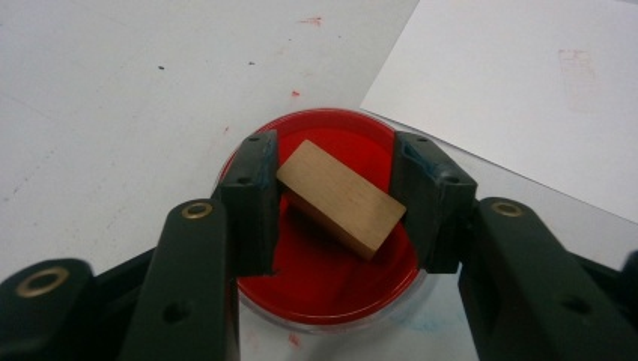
<question>Could you check which is nearer to the camera, the small wooden block at (342, 197) or the spot at (38, 57)? Answer in a sentence.</question>
<answer>The small wooden block at (342, 197) is in front.</answer>
<question>What's the camera's distance to the spot at (477, 30)? Tell me briefly.</question>
<answer>0.15 m from the camera.</answer>
<question>The spot at (261, 208) is how far from the camera? Answer in a sentence.</question>
<answer>It's about 0.07 m away.</answer>
<question>the depth at the spot at (51, 188)? Tell me briefly.</question>
<answer>0.13 m or so.</answer>
<question>How far is the spot at (172, 251) from where the picture was taken? Tell me briefly.</question>
<answer>0.06 m or so.</answer>
<question>how much farther is the spot at (167, 47) compared to the spot at (616, 229)
Answer in a sentence.</question>
<answer>It's 0.04 m deeper.</answer>
